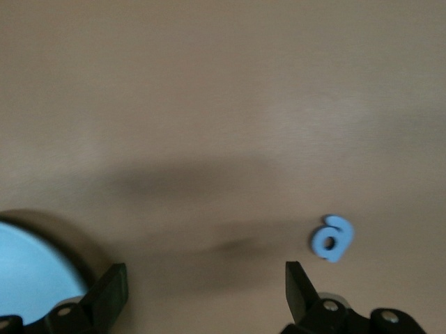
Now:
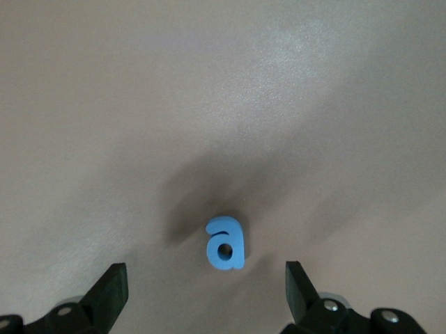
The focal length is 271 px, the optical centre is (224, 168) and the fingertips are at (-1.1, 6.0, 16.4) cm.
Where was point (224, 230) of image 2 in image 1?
[337, 226]
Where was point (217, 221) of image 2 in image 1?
[338, 217]
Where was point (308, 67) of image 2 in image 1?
out of view
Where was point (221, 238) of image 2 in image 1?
[331, 231]
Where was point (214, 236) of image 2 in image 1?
[327, 228]
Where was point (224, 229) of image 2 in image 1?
[338, 226]
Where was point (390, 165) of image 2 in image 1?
out of view
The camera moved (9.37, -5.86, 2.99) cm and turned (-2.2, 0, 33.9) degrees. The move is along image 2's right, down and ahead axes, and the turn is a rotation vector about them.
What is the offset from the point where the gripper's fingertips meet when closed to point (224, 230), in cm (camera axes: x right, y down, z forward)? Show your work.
Match in image 1: (337, 226)
Lens distortion: small
Without the rotation = (337, 226) rotated by (2.2, 0, -33.9) degrees = (347, 143)
Disparity in x = 347 - 224 = 123 px
Pixels from centre = 347 - 224 = 123 px
Depth = (focal length * move right - pixels from centre * move ahead) / disparity = (271 * 9.37 - 123 * 2.99) / 123 = (2539.27 - 367.77) / 123 = 2171.5 / 123 = 17.7 cm
Right of the camera = (x - centre x) * depth / focal length = (224 - 224) * 17.7 / 271 = 0.0 cm
Down from the camera = (y - centre y) * depth / focal length = (230 - 168) * 17.7 / 271 = 4.0 cm
Offset = (right, down, depth) - fingertips = (0.0, 4.0, 17.7) - (-1.1, 6.0, 16.4) = (1.1, -2.0, 1.3) cm
Would the fingertips close on that exact spot? maybe
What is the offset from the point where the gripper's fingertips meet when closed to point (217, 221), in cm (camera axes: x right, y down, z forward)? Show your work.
Match in image 1: (338, 217)
Lens distortion: small
Without the rotation = (338, 217) rotated by (2.2, 0, -33.9) degrees = (343, 135)
Disparity in x = 343 - 217 = 126 px
Pixels from centre = 343 - 224 = 119 px
Depth = (focal length * move right - pixels from centre * move ahead) / disparity = (271 * 9.37 - 119 * 2.99) / 126 = (2539.27 - 355.81) / 126 = 2183.46 / 126 = 17.3 cm
Right of the camera = (x - centre x) * depth / focal length = (217 - 224) * 17.3 / 271 = -0.4 cm
Down from the camera = (y - centre y) * depth / focal length = (221 - 168) * 17.3 / 271 = 3.4 cm
Offset = (right, down, depth) - fingertips = (-0.4, 3.4, 17.3) - (-1.1, 6.0, 16.4) = (0.7, -2.6, 0.9) cm
Would the fingertips close on that exact spot? no
